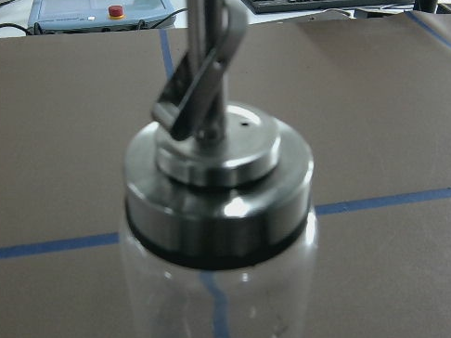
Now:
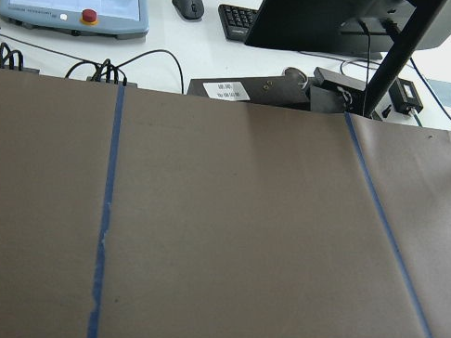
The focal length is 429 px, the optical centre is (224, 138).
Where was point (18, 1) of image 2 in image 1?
[46, 15]
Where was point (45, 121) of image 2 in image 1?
[91, 60]
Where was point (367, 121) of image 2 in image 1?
[431, 14]
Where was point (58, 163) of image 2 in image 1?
[114, 85]
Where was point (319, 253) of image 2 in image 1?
[437, 109]
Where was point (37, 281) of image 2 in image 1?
[117, 171]
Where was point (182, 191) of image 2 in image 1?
[255, 86]
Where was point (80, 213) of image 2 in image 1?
[149, 115]
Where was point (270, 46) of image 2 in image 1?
out of view
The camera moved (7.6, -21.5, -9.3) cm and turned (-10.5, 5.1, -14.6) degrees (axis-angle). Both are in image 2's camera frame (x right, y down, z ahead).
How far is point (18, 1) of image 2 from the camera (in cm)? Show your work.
Same point in image 1: (46, 15)
Lens distortion: small
Without the rotation = (46, 15) rotated by (10.5, -5.1, 14.6) degrees = (35, -136)
Shift in y = -136 - 1 = -137 px
Pixels from centre = -136 - 138 = -274 px
Depth = (focal length · move down - pixels from centre · move ahead) / shift = (429 · (-21.5) - (-274) · (-9.3)) / (-137) = (-9223.5 - 2548.2) / (-137) = -11771.7 / (-137) = 85.9 cm
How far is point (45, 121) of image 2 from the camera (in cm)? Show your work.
Same point in image 1: (91, 60)
Lens distortion: small
Without the rotation = (91, 60) rotated by (10.5, -5.1, 14.6) degrees = (76, -68)
Shift in y = -68 - 121 = -189 px
Pixels from centre = -68 - 138 = -206 px
Depth = (focal length · move down - pixels from centre · move ahead) / shift = (429 · (-21.5) - (-206) · (-9.3)) / (-189) = (-9223.5 - 1915.8) / (-189) = -11139.3 / (-189) = 58.9 cm
